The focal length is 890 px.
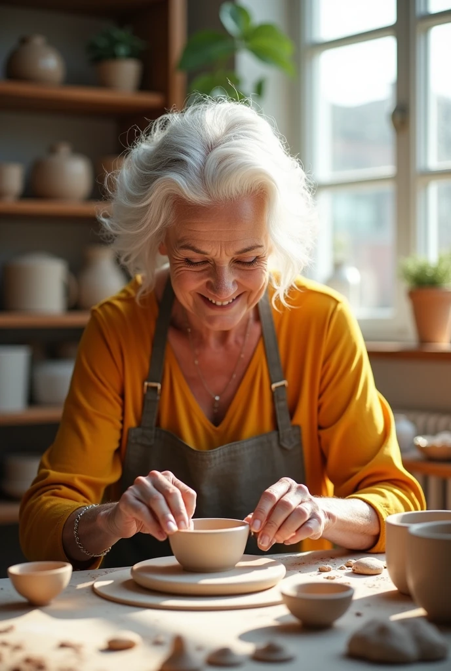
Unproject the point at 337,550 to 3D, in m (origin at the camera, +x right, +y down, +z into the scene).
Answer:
(0.19, 0.37, 1.52)

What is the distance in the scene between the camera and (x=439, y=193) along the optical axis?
10.7 feet

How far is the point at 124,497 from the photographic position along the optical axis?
1.33m

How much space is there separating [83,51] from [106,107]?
0.38 metres

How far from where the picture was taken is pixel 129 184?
1811 mm

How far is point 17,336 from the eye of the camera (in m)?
3.65

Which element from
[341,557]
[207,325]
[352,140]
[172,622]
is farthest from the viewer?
[352,140]

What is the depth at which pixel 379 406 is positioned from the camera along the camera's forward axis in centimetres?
182

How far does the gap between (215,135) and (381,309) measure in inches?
75.1

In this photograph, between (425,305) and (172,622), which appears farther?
(425,305)

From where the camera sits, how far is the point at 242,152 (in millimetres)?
1659

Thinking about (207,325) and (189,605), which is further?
(207,325)

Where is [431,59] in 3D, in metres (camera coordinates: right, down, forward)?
(0.75, -1.01, 3.25)

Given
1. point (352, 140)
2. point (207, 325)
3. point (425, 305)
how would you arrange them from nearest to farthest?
point (207, 325), point (425, 305), point (352, 140)

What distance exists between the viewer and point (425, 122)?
3.28m

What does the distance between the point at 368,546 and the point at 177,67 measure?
7.47ft

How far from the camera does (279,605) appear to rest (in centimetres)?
115

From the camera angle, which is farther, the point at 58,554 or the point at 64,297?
the point at 64,297

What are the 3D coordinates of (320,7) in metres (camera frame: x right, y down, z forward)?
(0.39, -1.36, 3.69)

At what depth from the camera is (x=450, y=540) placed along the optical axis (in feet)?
3.41

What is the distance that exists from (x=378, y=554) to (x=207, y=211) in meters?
0.69

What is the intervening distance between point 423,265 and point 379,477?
1.42 m

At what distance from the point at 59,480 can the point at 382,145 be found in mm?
2241
